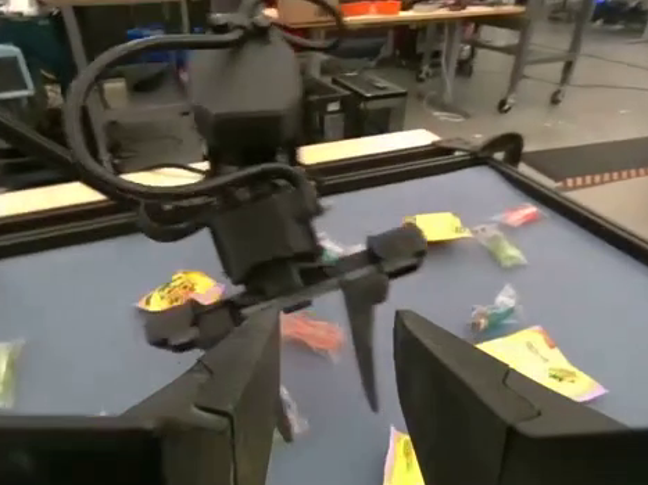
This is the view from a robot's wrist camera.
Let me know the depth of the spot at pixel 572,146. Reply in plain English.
The estimated depth of the spot at pixel 572,146 from the camera is 3.042 meters.
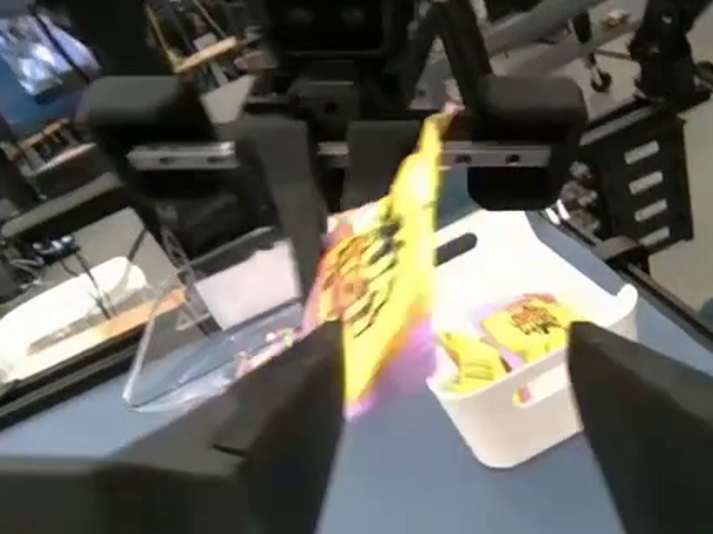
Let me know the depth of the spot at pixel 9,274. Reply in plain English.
The estimated depth of the spot at pixel 9,274 from the camera is 4.288 meters.
